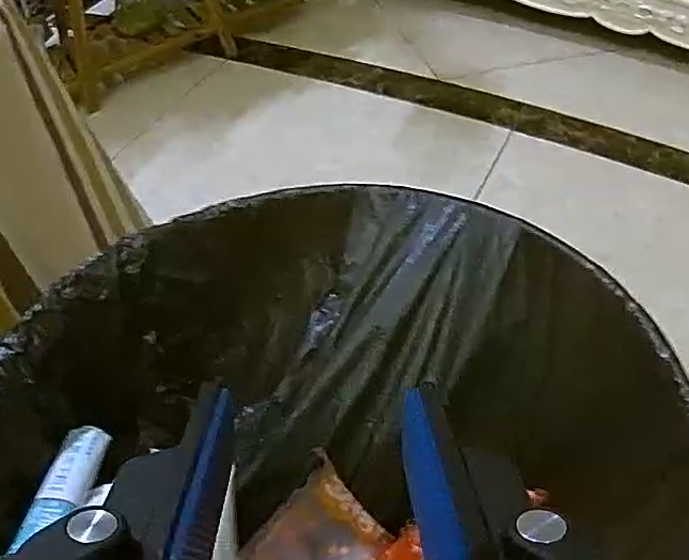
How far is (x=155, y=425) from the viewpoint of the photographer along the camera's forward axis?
0.303m

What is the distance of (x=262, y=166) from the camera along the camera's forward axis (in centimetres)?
117.2

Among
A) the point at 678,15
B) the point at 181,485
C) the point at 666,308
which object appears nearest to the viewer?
the point at 181,485

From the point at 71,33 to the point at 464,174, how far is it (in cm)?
86.8

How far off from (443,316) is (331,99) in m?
1.081

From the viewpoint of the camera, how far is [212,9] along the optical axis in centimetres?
134.5

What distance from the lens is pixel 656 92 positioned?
125.2 cm

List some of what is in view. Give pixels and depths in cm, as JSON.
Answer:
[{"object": "bin", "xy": [682, 393], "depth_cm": 20.9}]

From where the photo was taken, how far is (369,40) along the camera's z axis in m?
1.430

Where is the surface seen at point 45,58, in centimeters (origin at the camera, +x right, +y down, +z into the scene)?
(-19.8, -14.5, 38.7)

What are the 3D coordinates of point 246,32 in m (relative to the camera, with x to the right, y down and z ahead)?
(-0.234, -0.592, 1.494)

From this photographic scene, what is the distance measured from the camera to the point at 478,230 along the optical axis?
0.276 m

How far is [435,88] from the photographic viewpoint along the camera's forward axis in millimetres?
1294

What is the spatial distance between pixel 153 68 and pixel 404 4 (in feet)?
2.084

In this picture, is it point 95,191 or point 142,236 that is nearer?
point 142,236

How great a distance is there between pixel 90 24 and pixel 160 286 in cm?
129.2

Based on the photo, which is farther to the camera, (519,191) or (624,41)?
(624,41)

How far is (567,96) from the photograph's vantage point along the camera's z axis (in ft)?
4.110
